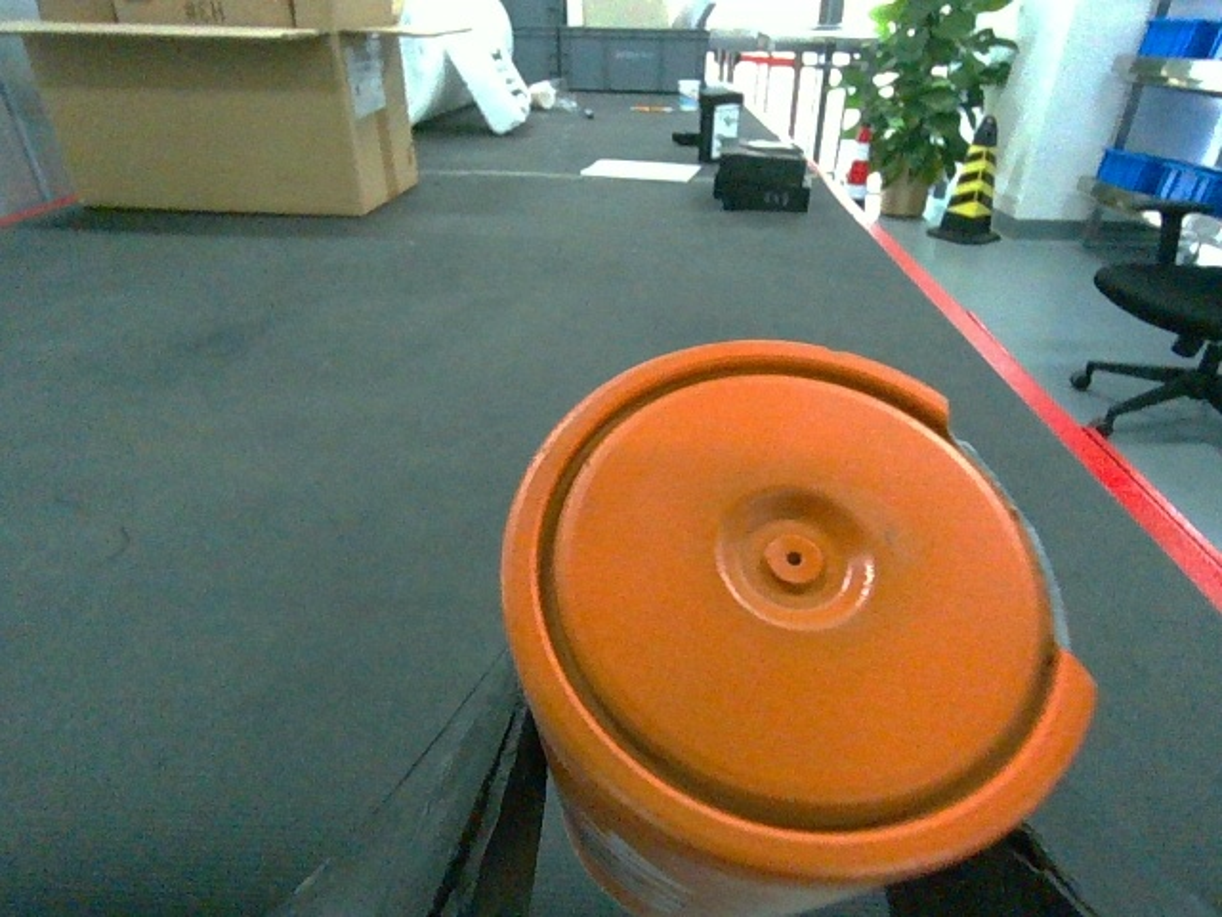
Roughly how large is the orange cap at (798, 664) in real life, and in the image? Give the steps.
Actual size ≈ 4.7 cm
Edge pixels: (666, 357), (891, 880)
Size in the image = √((891 - 666)² + (880 - 357)²) = 569 px
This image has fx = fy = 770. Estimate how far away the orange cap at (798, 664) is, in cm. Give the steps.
Distance = focal length × actual size / size in the image = 770 × 4.7 / 569 = 6.4 cm
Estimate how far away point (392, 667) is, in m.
0.39
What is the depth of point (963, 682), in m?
0.06
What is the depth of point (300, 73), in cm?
105.5
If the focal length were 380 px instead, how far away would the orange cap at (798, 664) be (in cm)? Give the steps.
Distance = focal length × actual size / size in the image = 380 × 4.7 / 569 = 3.1 cm
